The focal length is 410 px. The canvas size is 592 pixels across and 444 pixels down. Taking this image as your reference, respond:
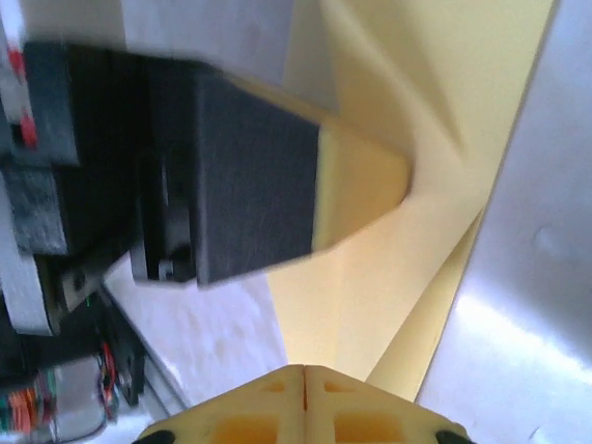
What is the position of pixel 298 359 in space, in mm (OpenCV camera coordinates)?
(1, 63, 186)

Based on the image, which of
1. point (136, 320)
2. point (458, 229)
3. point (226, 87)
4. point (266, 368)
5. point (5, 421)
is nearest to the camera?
point (226, 87)

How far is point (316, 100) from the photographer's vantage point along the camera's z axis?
0.16 metres

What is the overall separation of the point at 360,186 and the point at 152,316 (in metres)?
0.26

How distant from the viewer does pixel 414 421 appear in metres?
0.07

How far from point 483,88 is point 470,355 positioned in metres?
0.08

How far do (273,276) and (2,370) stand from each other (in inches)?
11.08

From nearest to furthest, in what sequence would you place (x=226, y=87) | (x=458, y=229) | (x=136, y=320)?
1. (x=226, y=87)
2. (x=458, y=229)
3. (x=136, y=320)

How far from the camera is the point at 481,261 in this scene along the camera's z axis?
0.12 metres

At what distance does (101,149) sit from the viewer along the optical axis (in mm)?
91

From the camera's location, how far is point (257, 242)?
111mm

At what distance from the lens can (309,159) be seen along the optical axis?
0.10m

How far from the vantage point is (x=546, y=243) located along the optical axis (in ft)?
0.34

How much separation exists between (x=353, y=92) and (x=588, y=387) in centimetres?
11.1

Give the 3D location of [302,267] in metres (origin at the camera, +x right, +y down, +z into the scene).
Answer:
(0.003, 0.020, 0.176)

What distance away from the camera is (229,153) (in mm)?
103

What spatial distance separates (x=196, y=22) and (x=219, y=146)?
5.96 inches

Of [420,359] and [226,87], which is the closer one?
[226,87]

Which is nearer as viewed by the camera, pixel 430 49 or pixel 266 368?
pixel 430 49

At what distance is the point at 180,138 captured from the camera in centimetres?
10.6

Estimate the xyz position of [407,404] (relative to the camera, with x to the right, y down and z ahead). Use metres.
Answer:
(0.020, 0.032, 0.071)

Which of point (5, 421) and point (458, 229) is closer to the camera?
point (458, 229)

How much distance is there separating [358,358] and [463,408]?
43 mm
